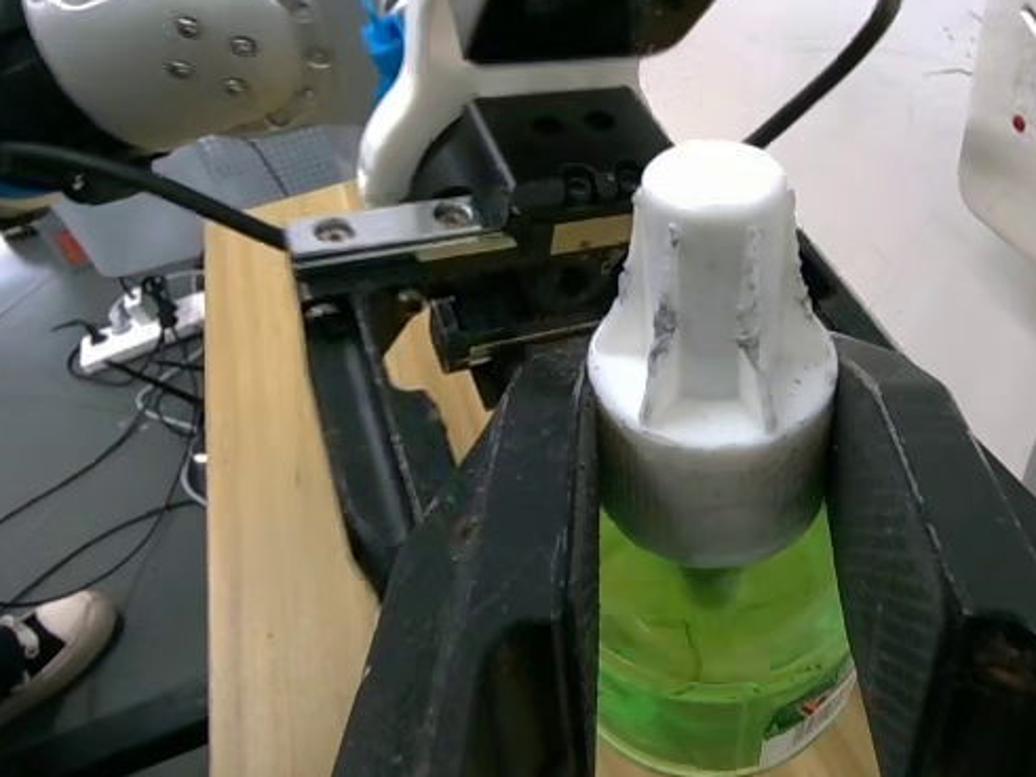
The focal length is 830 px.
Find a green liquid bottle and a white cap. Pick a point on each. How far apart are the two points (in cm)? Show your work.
Green liquid bottle: at (726, 672), depth ≈ 10.2 cm
White cap: at (712, 359), depth ≈ 7.9 cm
Difference in the image plane ≈ 4.1 cm
Depth difference = 10.2 − 7.9 = 2.3 cm
Total distance = √(difference in the image plane² + depth difference²) = √(4.1² + 2.3²) = 4.7 cm
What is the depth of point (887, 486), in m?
0.07
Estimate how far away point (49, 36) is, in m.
0.19
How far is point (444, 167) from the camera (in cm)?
15.2
